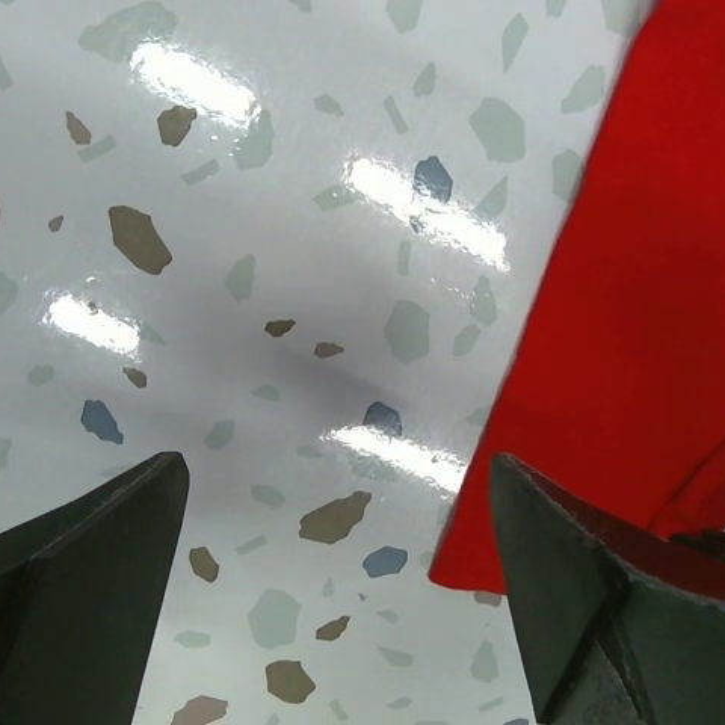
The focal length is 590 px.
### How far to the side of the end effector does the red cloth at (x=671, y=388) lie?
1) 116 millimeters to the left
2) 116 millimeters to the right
2) 116 millimeters to the right

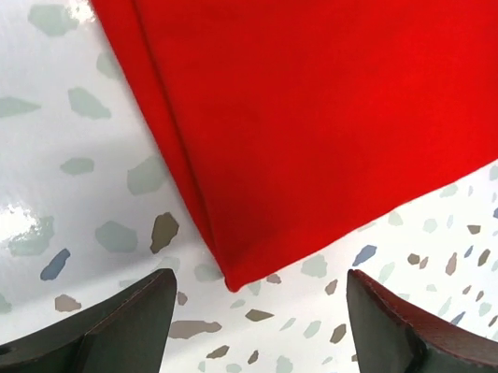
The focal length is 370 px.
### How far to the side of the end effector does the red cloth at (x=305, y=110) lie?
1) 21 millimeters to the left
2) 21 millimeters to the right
2) 21 millimeters to the right

